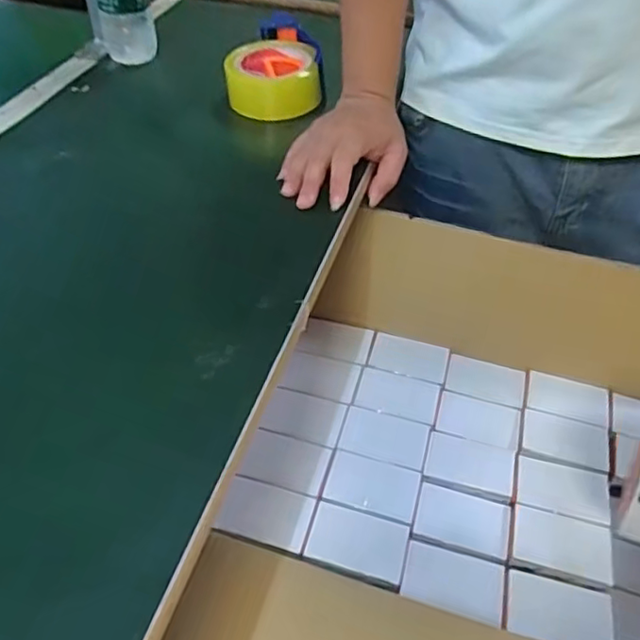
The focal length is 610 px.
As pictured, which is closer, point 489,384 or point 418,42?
point 418,42

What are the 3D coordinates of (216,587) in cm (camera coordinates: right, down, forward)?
(-9.2, 23.8, 53.9)

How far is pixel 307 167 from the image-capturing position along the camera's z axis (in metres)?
0.585

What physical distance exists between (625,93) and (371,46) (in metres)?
0.246

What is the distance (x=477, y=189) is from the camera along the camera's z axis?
712 mm

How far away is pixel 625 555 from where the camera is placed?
0.728 meters

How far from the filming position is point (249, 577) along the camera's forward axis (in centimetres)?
55.2

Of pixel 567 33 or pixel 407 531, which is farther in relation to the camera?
pixel 407 531

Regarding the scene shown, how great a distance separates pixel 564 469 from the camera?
663 millimetres

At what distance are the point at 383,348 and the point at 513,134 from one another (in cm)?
29.5

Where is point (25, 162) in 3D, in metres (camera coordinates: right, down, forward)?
(-0.301, -0.161, 0.620)

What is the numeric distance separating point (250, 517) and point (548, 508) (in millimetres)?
309

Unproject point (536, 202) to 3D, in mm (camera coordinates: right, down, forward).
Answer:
(247, -134, 690)

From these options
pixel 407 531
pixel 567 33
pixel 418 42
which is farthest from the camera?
pixel 418 42

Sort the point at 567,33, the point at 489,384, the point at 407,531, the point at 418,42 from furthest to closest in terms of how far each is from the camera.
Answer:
the point at 489,384 > the point at 418,42 > the point at 407,531 > the point at 567,33

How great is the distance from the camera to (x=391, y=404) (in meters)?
0.721

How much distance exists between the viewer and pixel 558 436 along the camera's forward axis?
69.4 cm

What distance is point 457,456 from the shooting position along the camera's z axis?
677 millimetres

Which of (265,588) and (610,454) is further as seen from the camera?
(610,454)

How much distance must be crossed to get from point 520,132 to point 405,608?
48.7cm

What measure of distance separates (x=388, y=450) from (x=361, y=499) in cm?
6.9

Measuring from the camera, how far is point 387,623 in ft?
1.837

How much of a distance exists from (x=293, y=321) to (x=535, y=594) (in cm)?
35.1
